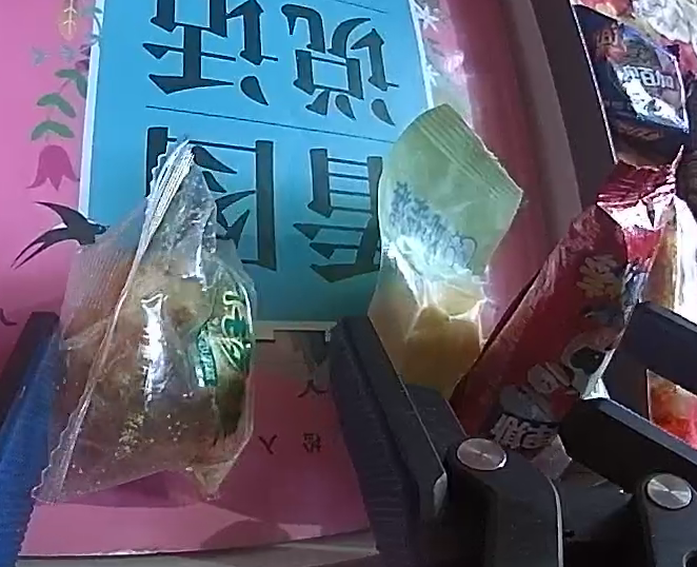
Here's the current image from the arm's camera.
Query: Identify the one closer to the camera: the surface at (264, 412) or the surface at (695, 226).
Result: surface at (264, 412)
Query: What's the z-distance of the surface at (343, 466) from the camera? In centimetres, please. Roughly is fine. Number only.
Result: 17
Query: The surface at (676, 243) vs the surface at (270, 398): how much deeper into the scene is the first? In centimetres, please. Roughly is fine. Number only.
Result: 8
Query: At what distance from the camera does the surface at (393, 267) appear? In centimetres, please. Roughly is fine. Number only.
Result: 15
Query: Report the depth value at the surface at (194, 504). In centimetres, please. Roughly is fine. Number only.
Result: 15
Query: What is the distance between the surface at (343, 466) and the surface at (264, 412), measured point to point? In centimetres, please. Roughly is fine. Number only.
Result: 3
